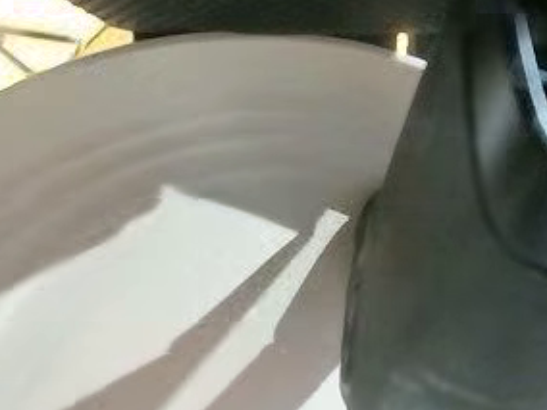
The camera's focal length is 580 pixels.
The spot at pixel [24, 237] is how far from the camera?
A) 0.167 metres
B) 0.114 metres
B)
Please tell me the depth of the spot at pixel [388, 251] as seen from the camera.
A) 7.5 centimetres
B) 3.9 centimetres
A)
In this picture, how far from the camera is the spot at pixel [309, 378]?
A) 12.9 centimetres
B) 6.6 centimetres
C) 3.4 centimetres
A)
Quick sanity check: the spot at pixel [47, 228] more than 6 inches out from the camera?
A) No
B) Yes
A)
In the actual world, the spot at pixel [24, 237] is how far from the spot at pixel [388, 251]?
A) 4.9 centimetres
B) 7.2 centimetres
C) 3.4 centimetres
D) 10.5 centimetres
B)
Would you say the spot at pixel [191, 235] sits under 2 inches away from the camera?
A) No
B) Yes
A)
